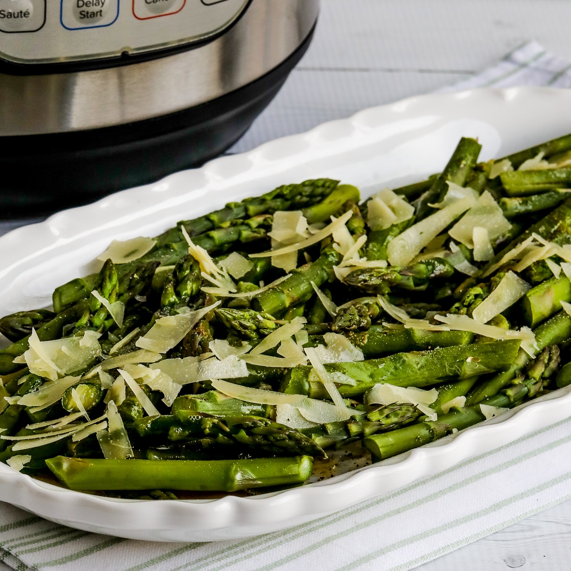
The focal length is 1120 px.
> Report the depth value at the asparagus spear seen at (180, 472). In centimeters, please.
about 33.7 cm
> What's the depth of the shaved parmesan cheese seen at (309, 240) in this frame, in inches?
about 16.5 in
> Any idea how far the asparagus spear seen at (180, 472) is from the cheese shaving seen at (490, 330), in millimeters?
about 117 mm
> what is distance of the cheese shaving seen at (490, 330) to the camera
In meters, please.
about 0.380 m
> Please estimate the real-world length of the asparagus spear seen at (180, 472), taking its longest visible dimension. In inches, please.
about 3.0 in
